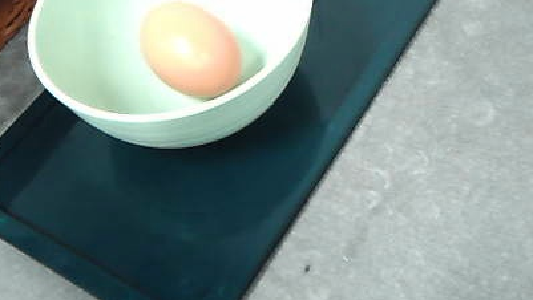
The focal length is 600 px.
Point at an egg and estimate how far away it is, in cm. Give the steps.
Position in the image: (190, 49)
Opposite edges: (142, 25), (239, 74)
Size in pixels = sqrt((239 - 142)**2 + (74 - 25)**2) = 109 px
True size ~ 5.4 cm
Distance = focal length * true size / size in pixels = 600 * 5.4 / 109 = 29.7 cm
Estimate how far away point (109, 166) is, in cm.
30.9
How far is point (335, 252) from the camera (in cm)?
27.2
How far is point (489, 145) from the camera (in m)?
0.287
